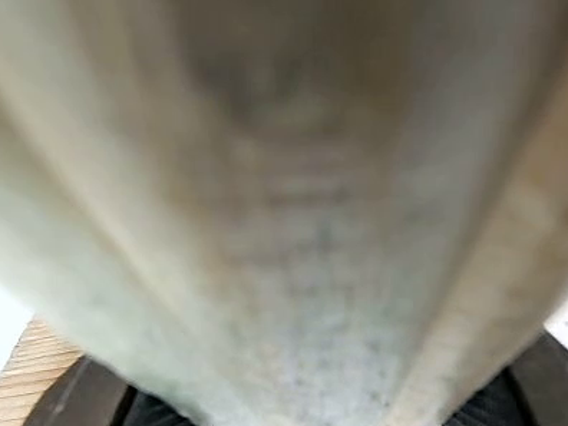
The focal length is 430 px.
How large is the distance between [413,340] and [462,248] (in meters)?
0.02

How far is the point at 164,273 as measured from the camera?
1.90 inches

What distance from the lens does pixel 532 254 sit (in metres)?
0.04

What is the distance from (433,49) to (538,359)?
0.158 feet

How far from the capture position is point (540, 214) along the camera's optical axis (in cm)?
4.2

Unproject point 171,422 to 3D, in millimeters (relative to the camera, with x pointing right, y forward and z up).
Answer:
(-18, 68, -33)

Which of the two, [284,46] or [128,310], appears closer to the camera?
[284,46]

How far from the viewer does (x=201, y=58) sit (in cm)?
3.4

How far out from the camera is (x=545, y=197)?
4.1 cm

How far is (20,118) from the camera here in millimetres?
39

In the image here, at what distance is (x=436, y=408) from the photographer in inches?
2.67

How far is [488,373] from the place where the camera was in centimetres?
6.2

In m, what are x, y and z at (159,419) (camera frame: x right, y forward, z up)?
(-0.019, 0.065, -0.031)

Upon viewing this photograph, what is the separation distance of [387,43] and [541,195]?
22mm

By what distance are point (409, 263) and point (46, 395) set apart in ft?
0.18

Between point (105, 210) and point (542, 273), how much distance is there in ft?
0.16

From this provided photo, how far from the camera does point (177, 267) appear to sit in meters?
0.05

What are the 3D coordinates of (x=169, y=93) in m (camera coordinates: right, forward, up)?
(-0.009, 0.036, 0.010)
